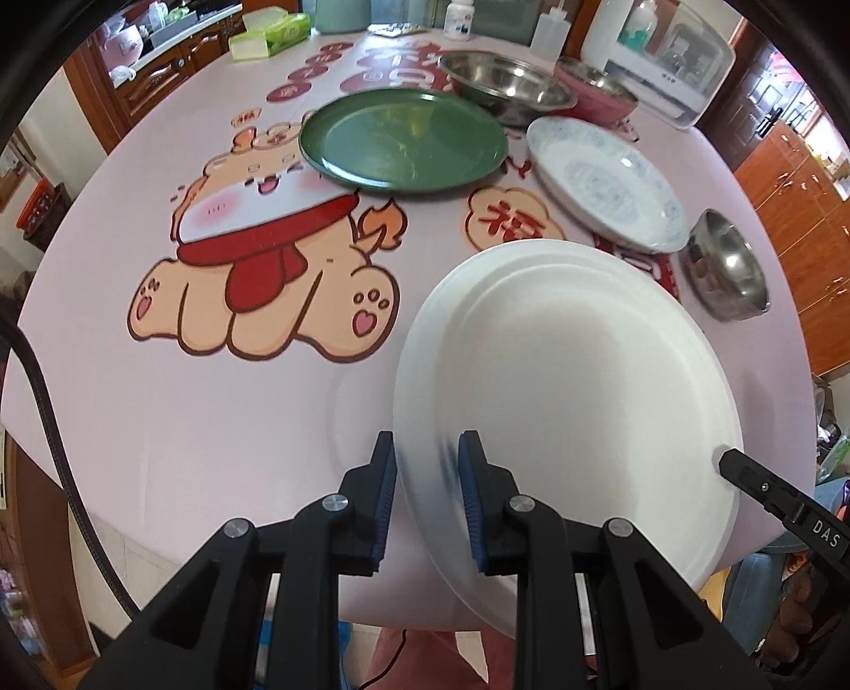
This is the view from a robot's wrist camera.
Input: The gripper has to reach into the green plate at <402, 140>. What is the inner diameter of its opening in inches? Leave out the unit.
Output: 6.3
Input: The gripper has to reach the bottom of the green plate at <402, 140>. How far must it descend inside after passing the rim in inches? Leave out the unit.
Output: 0.5
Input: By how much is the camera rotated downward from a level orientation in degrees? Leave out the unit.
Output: 69
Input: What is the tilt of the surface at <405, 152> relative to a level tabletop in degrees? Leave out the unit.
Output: 1
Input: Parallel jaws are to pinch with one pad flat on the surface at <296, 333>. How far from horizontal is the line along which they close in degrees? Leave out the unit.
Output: 90
